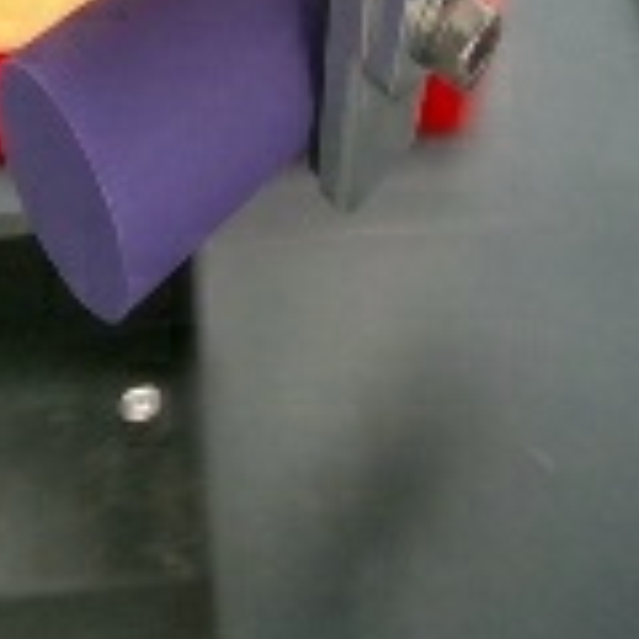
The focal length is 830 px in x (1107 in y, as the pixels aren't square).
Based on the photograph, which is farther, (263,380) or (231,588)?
(263,380)

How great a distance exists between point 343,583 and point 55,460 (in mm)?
101

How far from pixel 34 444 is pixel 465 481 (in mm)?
148

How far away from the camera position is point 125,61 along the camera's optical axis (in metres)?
0.120

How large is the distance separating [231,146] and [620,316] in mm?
234

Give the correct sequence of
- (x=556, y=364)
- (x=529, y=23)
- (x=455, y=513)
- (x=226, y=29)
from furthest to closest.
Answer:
(x=529, y=23), (x=556, y=364), (x=455, y=513), (x=226, y=29)

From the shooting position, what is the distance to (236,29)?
12.9cm

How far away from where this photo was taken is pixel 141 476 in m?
0.278

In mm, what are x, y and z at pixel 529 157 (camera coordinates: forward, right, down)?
(352, 87, -51)

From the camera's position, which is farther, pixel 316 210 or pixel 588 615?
pixel 316 210

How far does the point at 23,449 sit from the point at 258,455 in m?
0.080

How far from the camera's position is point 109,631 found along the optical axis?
9.55 inches

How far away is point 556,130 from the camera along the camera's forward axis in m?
0.358

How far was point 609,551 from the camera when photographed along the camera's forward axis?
0.954ft

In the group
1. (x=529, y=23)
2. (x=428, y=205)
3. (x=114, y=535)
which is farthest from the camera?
(x=529, y=23)

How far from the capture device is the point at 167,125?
0.399ft

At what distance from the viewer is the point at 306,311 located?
315 millimetres

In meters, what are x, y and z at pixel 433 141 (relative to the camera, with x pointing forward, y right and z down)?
(0.351, 0.047, -0.056)

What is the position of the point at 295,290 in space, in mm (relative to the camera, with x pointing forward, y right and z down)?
(318, -10, -9)

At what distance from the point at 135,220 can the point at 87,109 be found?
0.014 m

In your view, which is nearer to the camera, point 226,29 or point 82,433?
point 226,29

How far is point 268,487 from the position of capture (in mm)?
288

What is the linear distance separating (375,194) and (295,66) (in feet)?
0.669
